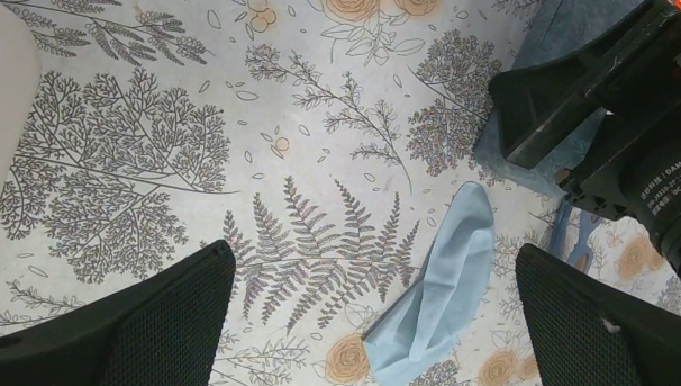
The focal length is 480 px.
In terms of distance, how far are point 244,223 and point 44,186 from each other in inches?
3.68

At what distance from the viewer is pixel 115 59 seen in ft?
0.733

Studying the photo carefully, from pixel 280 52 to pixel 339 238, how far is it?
0.114 meters

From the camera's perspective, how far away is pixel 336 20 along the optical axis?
0.837ft

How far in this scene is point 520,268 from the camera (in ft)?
0.468

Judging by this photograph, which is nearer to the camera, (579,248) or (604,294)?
(604,294)

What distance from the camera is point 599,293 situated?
9.7 cm

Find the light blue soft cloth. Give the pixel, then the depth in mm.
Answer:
(438, 286), 328 mm

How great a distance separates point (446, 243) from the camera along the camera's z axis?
0.329m

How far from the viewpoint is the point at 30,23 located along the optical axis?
8.20 inches

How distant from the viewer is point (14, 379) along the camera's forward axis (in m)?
0.064

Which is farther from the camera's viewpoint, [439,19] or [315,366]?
[315,366]

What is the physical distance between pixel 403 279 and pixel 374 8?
0.174m

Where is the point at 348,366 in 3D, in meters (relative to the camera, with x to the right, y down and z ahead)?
(0.006, 0.119, 0.333)

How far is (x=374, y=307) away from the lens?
326 millimetres

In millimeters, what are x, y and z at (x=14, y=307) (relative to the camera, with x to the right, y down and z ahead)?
(-153, 54, 241)

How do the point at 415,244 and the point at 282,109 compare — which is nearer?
the point at 282,109

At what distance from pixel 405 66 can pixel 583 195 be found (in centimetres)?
12.2
